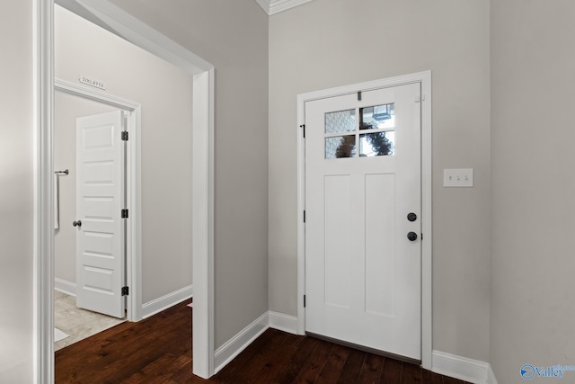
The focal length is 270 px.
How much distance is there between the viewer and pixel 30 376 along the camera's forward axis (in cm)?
105

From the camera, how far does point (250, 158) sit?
2.32 meters

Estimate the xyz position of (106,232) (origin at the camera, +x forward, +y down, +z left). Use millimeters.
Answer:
(2781, 423, 1894)

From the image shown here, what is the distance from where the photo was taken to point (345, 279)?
2.24 m

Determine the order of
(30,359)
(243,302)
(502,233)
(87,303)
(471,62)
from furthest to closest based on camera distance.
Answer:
(87,303), (243,302), (471,62), (502,233), (30,359)

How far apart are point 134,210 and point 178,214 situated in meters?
0.58

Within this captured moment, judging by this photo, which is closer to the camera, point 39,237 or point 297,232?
point 39,237

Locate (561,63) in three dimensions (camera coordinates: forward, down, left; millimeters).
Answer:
(917, -443, -944)

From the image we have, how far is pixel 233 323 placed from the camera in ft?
6.92

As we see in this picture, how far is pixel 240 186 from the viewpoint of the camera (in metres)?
2.21

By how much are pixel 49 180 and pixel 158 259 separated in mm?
2056

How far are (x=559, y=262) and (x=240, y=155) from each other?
1934 mm

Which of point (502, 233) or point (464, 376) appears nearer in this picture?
point (502, 233)

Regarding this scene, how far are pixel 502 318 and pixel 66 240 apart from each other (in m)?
4.46

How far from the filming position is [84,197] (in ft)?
9.65

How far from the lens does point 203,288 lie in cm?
186

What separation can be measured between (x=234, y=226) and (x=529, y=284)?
5.85 ft

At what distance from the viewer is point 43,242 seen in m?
1.08

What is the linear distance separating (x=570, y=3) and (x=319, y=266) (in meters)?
2.05

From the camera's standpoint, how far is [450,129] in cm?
188

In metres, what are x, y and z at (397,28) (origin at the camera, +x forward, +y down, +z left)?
(2.04, -1.26, -0.85)

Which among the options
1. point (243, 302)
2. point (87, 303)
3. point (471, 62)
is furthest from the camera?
point (87, 303)

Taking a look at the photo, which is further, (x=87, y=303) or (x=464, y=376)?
(x=87, y=303)
